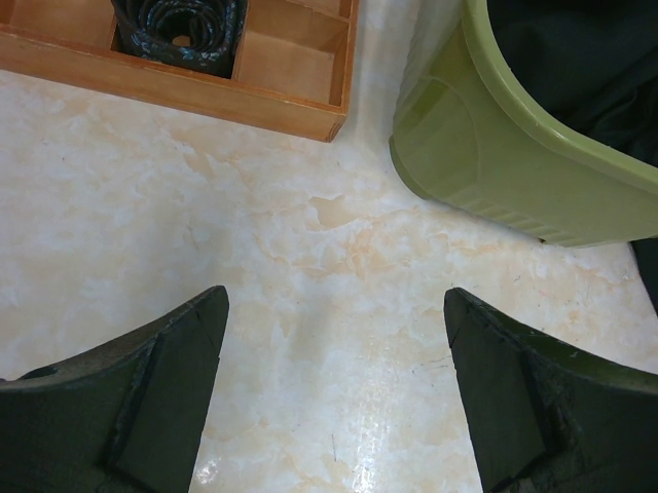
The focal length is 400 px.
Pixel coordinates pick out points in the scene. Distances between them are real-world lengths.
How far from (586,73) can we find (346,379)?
10.29 inches

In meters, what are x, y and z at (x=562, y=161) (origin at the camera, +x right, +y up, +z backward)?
(0.130, 0.049, -0.227)

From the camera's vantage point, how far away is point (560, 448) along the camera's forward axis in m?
0.072

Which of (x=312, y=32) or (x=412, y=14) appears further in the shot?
(x=412, y=14)

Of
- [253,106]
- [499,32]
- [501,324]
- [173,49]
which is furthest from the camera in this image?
[253,106]

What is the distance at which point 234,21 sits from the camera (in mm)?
280

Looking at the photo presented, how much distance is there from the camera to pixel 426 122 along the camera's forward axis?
0.951 feet

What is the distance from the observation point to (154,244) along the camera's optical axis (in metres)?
0.299

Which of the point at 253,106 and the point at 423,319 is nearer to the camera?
the point at 253,106

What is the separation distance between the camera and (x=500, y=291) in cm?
37.4

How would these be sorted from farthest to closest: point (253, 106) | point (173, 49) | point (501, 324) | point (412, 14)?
1. point (412, 14)
2. point (253, 106)
3. point (173, 49)
4. point (501, 324)

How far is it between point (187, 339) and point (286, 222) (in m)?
0.225

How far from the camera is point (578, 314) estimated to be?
39.4cm

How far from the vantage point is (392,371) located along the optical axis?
0.330 metres

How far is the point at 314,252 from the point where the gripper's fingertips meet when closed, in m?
0.184

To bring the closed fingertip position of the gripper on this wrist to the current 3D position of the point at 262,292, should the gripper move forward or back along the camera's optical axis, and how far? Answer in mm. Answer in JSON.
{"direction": "forward", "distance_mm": 164}

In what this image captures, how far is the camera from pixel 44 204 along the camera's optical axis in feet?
0.930

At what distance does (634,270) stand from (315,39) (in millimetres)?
405

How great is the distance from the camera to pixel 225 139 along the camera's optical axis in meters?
0.329

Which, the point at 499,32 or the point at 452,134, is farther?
the point at 452,134

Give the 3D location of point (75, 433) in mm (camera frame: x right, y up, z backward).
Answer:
(-42, -30, -64)

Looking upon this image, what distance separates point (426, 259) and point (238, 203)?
6.68 inches

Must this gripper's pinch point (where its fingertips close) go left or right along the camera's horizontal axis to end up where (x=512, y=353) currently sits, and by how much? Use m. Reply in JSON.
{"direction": "right", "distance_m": 0.040}

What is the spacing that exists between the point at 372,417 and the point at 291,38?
0.330 meters

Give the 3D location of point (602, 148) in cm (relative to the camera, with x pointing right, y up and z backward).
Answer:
(14.2, 5.2, -21.0)

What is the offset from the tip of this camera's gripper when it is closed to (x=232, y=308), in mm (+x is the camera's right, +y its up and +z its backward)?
(-78, -28, -156)

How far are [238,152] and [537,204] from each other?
0.236m
